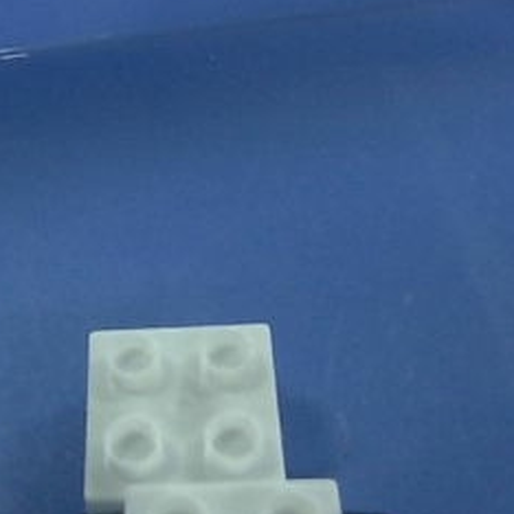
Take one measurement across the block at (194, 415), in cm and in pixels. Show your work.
True size ≈ 3.2 cm
Endpoints: (89, 421), (277, 412)
Apparent size = √((277 − 89)² + (421 − 412)²) = 188 px
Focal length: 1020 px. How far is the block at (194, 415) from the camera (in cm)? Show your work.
Depth = focal length × true size / apparent size = 1020 × 3.2 / 188 = 17.4 cm
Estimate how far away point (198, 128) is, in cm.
24.3
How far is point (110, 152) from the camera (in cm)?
23.9
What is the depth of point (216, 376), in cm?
17.8
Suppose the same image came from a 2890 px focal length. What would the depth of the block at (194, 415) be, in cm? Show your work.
Depth = focal length × true size / apparent size = 2890 × 3.2 / 188 = 49.2 cm
